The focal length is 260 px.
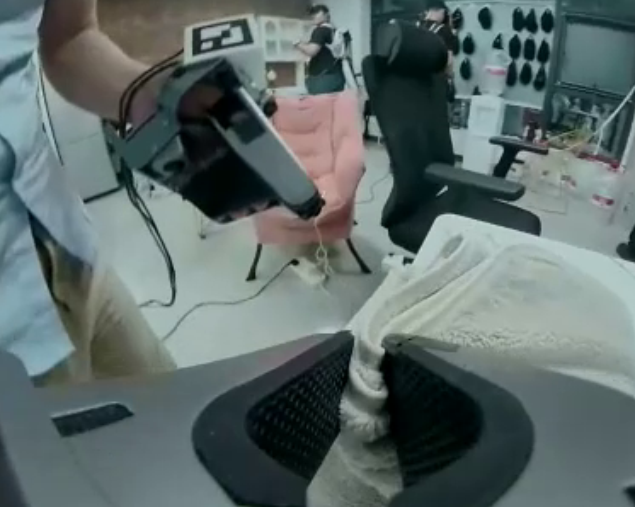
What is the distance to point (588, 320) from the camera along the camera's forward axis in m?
0.160

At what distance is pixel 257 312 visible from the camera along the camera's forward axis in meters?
1.218

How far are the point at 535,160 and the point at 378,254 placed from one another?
6.388 ft

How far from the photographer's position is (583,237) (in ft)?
4.195

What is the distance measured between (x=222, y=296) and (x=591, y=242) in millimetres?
2429

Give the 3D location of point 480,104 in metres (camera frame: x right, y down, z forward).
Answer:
(1.569, -1.439, 1.911)

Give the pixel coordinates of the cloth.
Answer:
(537, 305)

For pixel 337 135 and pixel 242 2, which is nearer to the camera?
pixel 337 135

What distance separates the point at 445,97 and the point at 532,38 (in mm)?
2393

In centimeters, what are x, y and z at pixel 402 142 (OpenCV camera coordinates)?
(27.4, -36.6, 76.0)

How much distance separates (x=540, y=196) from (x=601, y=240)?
2.392 ft

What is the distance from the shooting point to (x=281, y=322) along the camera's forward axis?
1.158m

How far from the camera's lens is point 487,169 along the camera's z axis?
7.207 ft

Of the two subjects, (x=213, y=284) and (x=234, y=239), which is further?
(x=234, y=239)

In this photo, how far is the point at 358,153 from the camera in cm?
109.2

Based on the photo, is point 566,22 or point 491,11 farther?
point 491,11

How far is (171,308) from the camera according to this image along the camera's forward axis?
4.261 feet

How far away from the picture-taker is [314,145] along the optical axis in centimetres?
138.2
